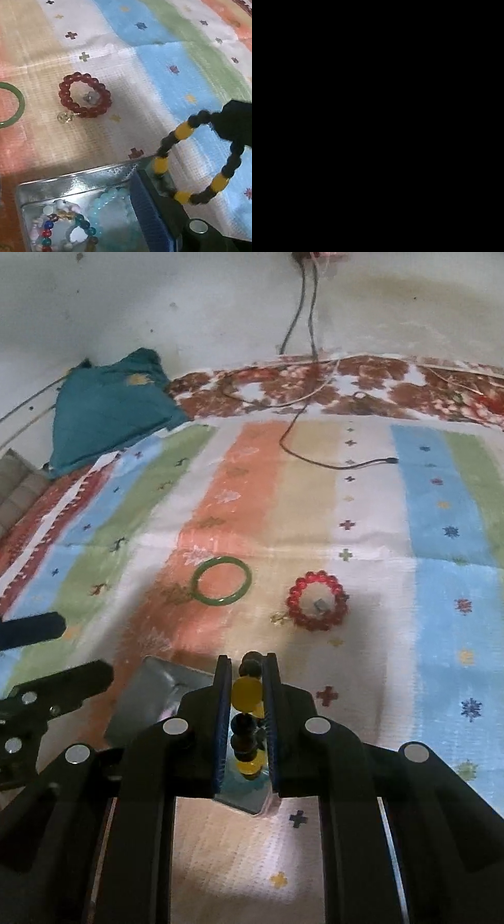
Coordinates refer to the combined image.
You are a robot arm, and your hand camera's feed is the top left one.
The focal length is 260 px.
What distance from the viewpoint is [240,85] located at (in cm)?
47.0

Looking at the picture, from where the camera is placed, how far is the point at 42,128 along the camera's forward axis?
304mm

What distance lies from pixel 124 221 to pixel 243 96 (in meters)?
0.327

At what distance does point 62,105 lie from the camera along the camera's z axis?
0.331m

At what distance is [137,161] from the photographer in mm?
253

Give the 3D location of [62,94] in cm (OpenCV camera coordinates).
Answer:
(-8.5, -4.3, 34.0)

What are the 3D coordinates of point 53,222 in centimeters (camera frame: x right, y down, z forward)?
(-6.9, 9.9, 24.4)

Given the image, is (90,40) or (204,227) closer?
(204,227)

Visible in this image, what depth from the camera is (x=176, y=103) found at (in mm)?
389

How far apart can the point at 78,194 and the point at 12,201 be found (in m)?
0.070

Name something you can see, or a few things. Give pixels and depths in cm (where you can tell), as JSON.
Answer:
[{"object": "blanket", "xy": [102, 31], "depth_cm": 43.2}, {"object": "multicolour bracelet", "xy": [66, 238]}, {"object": "black-and-yellow bead bracelet", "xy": [197, 158]}, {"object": "metal tin", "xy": [56, 188], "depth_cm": 23.2}]

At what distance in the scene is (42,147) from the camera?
0.290 metres

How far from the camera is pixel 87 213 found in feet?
0.855

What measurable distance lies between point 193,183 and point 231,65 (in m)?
0.296

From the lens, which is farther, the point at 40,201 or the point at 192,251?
the point at 40,201

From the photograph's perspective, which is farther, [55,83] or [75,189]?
[55,83]

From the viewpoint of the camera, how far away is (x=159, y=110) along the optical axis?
0.369 m

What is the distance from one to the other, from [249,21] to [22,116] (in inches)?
27.17
